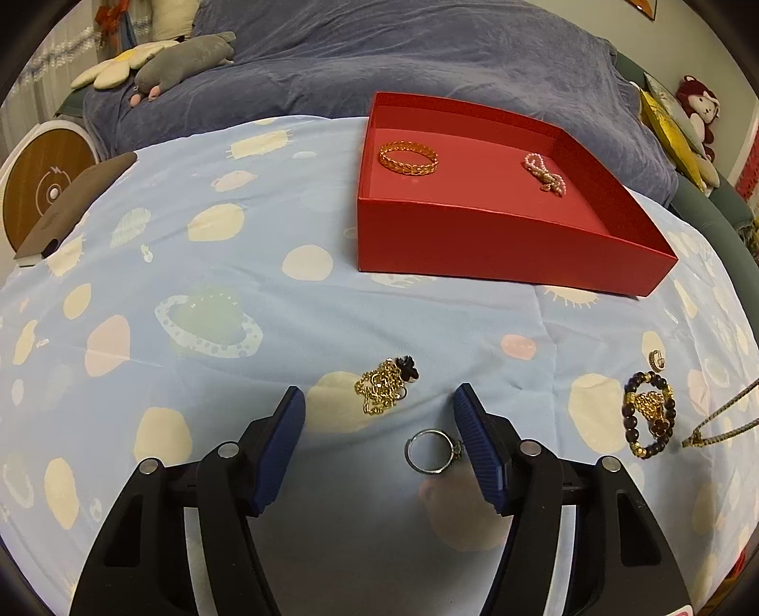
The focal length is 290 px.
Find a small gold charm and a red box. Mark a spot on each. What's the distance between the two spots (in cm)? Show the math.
Small gold charm: pixel (383, 385), depth ≈ 12.8 cm
Red box: pixel (480, 217), depth ≈ 12.9 cm
Difference in the image plane ≈ 9.1 cm
Depth difference = 12.9 - 12.8 = 0.1 cm
Straight-line distance = √(difference in the image plane² + depth difference²) = √(9.1² + 0.1²) = 9.1 cm
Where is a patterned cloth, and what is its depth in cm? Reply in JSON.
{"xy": [209, 285], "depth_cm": 15.1}
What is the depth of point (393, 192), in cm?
21.3
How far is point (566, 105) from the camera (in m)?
0.630
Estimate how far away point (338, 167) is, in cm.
23.0
